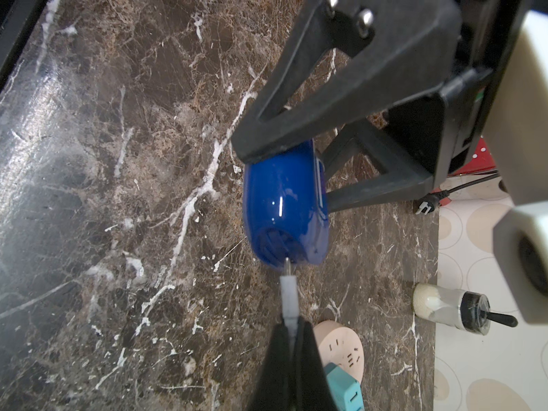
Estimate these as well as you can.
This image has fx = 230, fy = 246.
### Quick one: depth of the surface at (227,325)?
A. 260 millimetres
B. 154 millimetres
A

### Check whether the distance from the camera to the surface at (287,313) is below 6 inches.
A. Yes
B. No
A

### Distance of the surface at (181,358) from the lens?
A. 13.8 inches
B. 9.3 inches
B

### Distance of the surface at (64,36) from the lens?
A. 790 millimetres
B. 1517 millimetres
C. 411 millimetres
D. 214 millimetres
D

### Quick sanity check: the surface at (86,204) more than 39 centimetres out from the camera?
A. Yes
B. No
B

